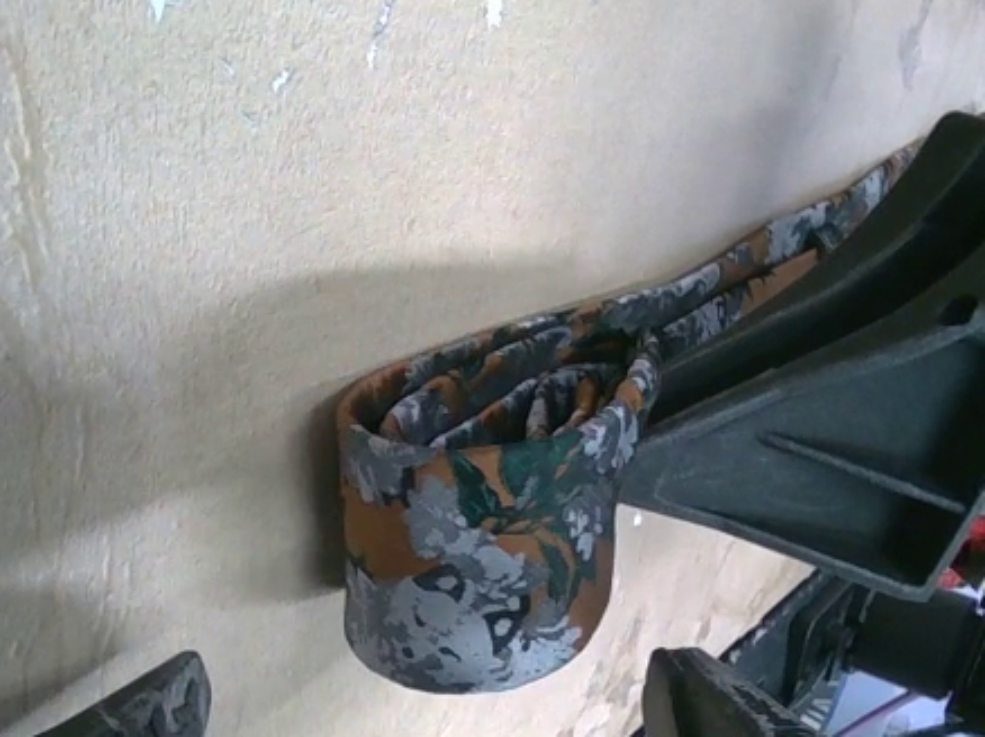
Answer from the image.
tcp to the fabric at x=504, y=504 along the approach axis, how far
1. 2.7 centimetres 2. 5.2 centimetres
1
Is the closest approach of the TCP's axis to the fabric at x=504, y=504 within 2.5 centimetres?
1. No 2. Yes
2
